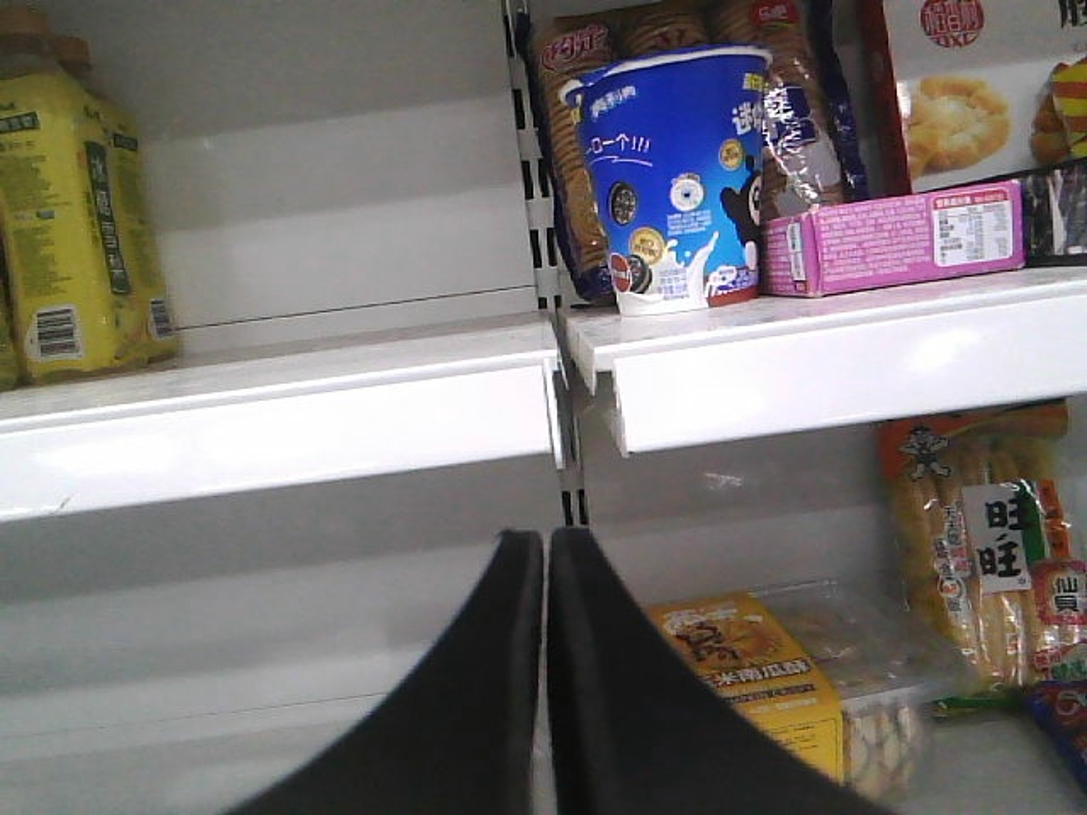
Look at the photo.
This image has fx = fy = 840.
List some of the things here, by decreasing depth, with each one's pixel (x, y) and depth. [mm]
yellow food package: [991, 561], 566 mm
yellow food package: [136, 233], 555 mm
white cookie box: [1014, 46], 533 mm
dark blue snack bag: [851, 143], 530 mm
brown snack bag: [566, 50], 524 mm
brown snack bag: [802, 165], 511 mm
yellow food package: [732, 642], 498 mm
yellow food package: [77, 311], 487 mm
blue paper bucket: [670, 141], 359 mm
pink box: [878, 243], 334 mm

